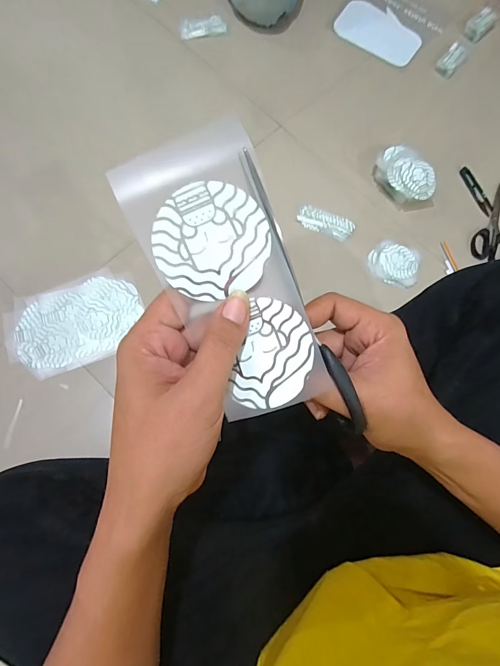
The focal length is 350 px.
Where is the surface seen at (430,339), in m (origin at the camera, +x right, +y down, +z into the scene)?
(0.202, 0.007, 0.397)

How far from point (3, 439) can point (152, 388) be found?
46.1 cm

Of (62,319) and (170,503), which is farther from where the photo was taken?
(62,319)

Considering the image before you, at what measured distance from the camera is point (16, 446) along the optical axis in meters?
0.514

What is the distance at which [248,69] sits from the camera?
30.54 inches

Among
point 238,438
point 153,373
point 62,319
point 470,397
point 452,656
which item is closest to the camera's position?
point 153,373

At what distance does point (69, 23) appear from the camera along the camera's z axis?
0.722 meters

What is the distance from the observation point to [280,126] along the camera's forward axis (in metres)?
0.733

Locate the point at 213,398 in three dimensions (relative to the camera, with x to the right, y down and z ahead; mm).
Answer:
(-20, 36, 196)

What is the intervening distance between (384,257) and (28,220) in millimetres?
660

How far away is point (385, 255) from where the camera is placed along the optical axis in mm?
669

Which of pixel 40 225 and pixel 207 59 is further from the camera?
pixel 207 59

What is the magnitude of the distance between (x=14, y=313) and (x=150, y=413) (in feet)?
1.644

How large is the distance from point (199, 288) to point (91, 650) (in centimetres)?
23.1

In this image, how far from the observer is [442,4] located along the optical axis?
0.884 metres

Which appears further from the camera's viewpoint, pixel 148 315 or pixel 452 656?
pixel 452 656

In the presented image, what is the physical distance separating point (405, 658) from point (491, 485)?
0.147 metres

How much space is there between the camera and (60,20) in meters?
0.718

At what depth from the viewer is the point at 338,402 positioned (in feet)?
0.766

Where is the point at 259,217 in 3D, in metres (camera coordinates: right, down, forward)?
(0.006, -0.068, 0.209)

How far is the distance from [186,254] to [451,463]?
0.240 metres

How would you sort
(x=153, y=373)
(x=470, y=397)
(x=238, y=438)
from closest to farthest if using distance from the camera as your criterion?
1. (x=153, y=373)
2. (x=470, y=397)
3. (x=238, y=438)

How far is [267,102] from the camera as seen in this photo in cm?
75.9
